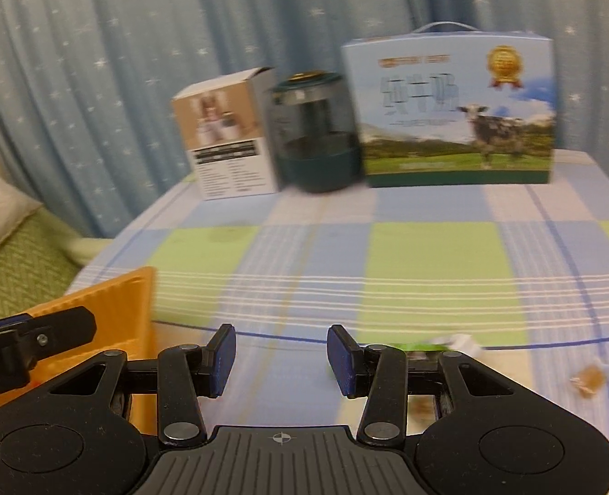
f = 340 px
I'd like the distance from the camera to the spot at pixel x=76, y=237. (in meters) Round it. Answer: about 1.08 m
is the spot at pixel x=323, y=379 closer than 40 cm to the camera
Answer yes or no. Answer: yes
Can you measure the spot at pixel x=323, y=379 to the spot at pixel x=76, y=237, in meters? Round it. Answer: about 1.21 m
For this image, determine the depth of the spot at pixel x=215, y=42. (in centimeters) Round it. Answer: about 60 cm
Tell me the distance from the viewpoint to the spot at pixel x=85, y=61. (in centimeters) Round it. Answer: about 66 cm
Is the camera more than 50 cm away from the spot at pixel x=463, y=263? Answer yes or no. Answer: no
